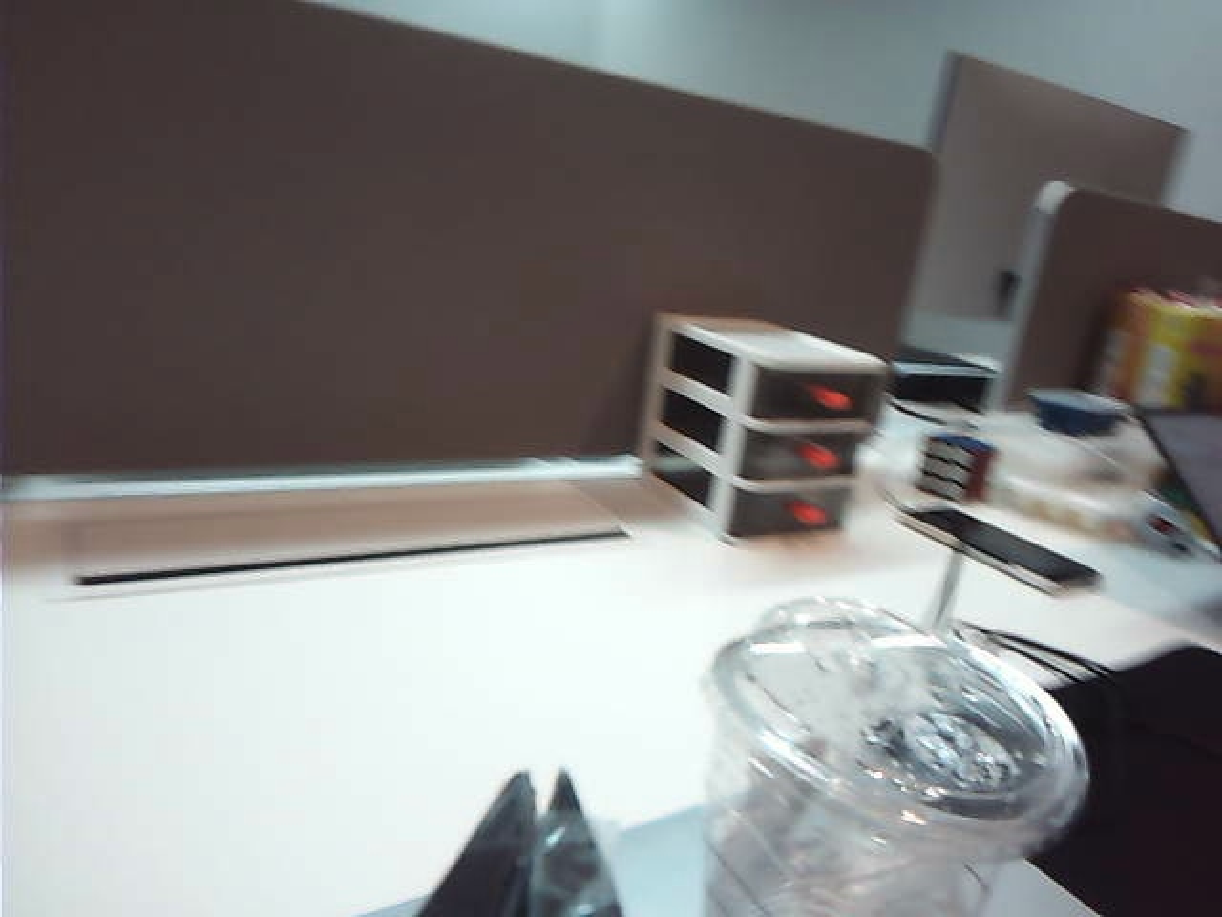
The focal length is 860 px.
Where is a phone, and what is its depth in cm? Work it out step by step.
Position in the image: (1041, 568)
Edge pixels: (908, 510), (1083, 586)
Size in the image = sqrt((1083 - 908)^2 + (586 - 510)^2) = 191 px
True size ≈ 16.2 cm
Distance = focal length * true size / size in the image = 860 * 16.2 / 191 = 72.9 cm
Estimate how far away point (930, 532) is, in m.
0.792
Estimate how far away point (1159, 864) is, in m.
0.389
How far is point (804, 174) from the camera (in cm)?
79.8
